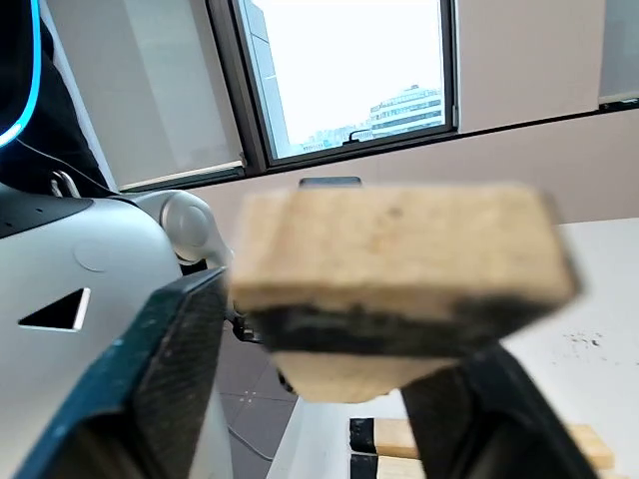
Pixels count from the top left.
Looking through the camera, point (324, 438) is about 35.6 centimetres away.
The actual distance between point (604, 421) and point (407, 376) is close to 37.8 centimetres.
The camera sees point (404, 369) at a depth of 6.9 centimetres.
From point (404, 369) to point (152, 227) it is 20.7 centimetres.
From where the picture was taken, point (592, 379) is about 34.7 centimetres away.
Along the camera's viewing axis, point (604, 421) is 30.0 centimetres out.
